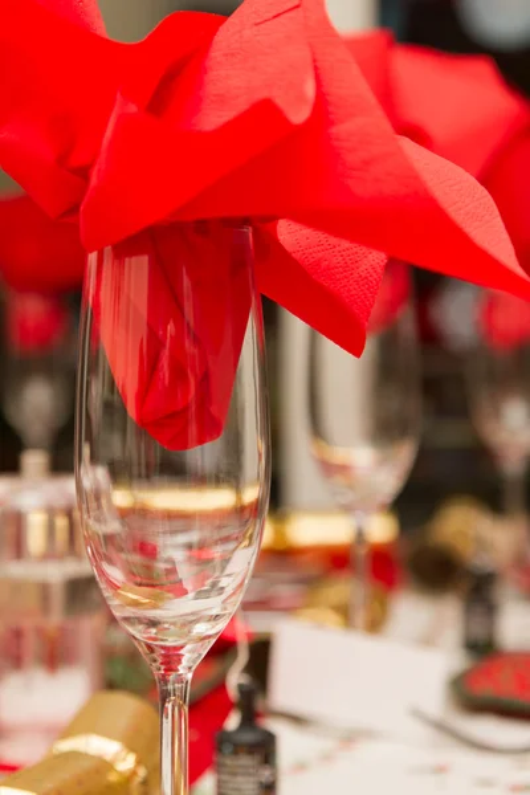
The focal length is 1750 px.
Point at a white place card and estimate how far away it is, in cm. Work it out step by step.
Location: (355, 680)
Endpoints: (270, 663), (444, 697)
Apparent size = sqrt((444 - 270)**2 + (697 - 663)**2) = 177 px
Actual size ~ 8.8 cm
Depth = focal length * actual size / apparent size = 1750 * 8.8 / 177 = 87.0 cm
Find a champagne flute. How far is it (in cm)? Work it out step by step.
Location: (369, 422)
Endpoints: (350, 623), (392, 263)
Apparent size = sqrt((392 - 350)**2 + (623 - 263)**2) = 362 px
Actual size ~ 19.8 cm
Depth = focal length * actual size / apparent size = 1750 * 19.8 / 362 = 95.7 cm
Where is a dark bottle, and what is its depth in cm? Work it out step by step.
Location: (480, 610)
Endpoints: (480, 655), (481, 559)
Apparent size = sqrt((481 - 480)**2 + (655 - 559)**2) = 96 px
Actual size ~ 5.6 cm
Depth = focal length * actual size / apparent size = 1750 * 5.6 / 96 = 102.1 cm
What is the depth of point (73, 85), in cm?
63.1
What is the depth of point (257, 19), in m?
0.617
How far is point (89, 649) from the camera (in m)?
0.858
